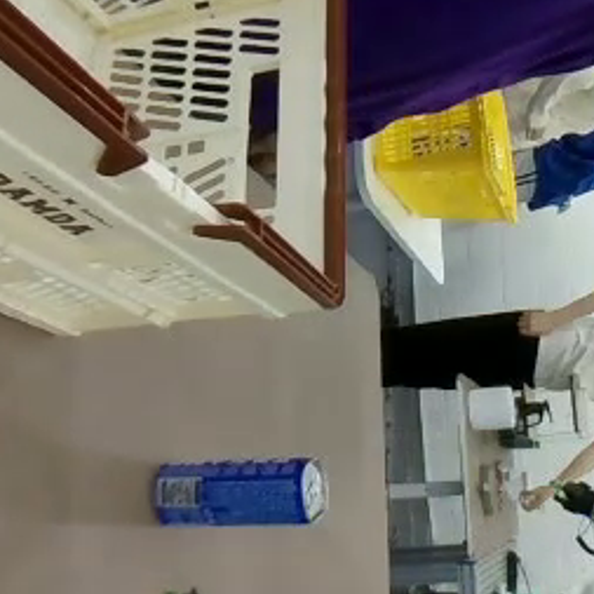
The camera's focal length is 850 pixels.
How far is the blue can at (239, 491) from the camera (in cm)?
58.0
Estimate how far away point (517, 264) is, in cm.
353.9
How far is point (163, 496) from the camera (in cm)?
56.5
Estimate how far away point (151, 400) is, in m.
0.585
